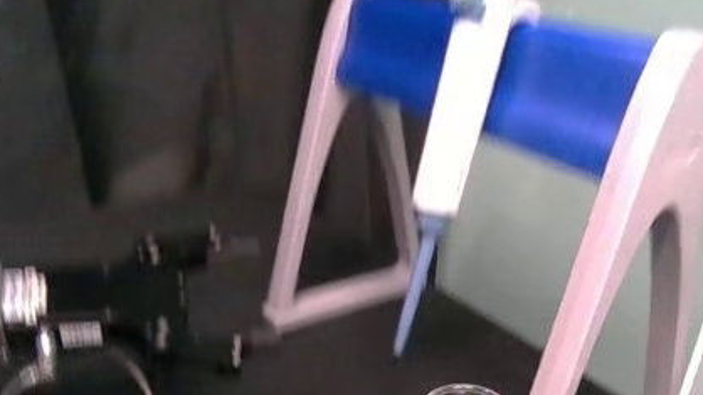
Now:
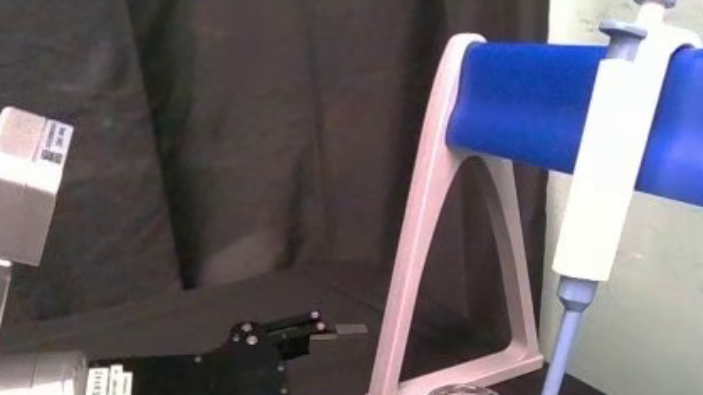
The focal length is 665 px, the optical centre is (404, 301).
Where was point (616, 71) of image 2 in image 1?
[466, 33]
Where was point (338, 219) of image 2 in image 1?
[246, 141]
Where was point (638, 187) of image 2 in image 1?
[484, 135]
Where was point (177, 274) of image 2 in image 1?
[85, 188]
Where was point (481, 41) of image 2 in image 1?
out of view
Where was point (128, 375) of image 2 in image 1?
[42, 279]
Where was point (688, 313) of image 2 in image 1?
[565, 242]
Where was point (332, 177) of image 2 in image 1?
[240, 99]
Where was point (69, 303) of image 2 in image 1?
out of view
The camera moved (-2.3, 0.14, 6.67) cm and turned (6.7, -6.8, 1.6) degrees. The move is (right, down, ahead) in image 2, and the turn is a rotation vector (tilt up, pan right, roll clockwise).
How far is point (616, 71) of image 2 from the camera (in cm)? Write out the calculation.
Match in image 1: (466, 33)
Lens distortion: small
Without the rotation = (466, 33) rotated by (-6.7, 6.8, -1.6) degrees = (537, 113)
Disparity in x = 537 - 616 = -79 px
Pixels from centre = 537 - 404 = 133 px
Depth = (focal length * move right - pixels from centre * move ahead) / disparity = (665 * (-2.3) - 133 * 6.67) / (-79) = (-1529.5 - 887.11) / (-79) = -2416.61 / (-79) = 30.6 cm
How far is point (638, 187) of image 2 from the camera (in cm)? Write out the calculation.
Match in image 1: (484, 135)
Lens distortion: small
Without the rotation = (484, 135) rotated by (-6.7, 6.8, -1.6) degrees = (559, 210)
Disparity in x = 559 - 638 = -79 px
Pixels from centre = 559 - 404 = 155 px
Depth = (focal length * move right - pixels from centre * move ahead) / disparity = (665 * (-2.3) - 155 * 6.67) / (-79) = (-1529.5 - 1033.85) / (-79) = -2563.35 / (-79) = 32.4 cm
